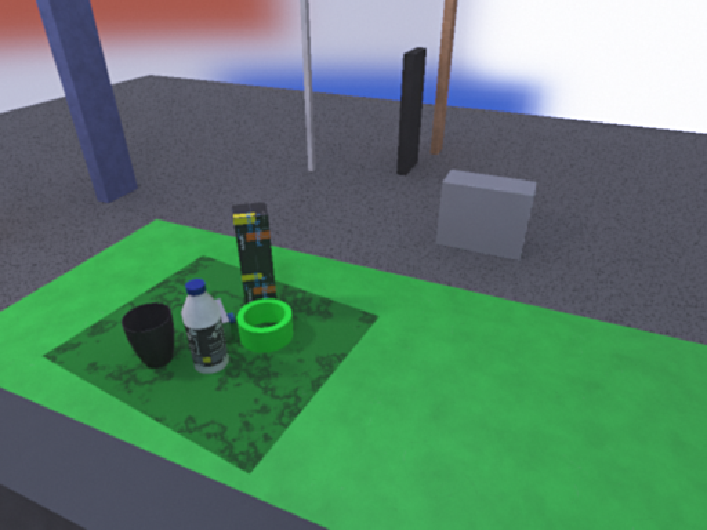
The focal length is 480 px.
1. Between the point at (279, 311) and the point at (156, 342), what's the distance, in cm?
22 centimeters
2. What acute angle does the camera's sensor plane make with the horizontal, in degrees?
57 deg
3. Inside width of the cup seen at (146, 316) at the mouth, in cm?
8 centimeters
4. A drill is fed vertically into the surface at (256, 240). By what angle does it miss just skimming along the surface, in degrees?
0 deg
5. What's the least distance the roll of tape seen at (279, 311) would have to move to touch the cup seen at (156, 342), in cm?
11 centimeters
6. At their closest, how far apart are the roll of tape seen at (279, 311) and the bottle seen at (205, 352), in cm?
3 centimeters
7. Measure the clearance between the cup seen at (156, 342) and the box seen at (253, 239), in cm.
14 centimeters
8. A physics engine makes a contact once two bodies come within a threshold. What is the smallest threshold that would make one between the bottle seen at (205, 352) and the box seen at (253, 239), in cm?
10 centimeters
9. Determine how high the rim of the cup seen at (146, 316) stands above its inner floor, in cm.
9 centimeters
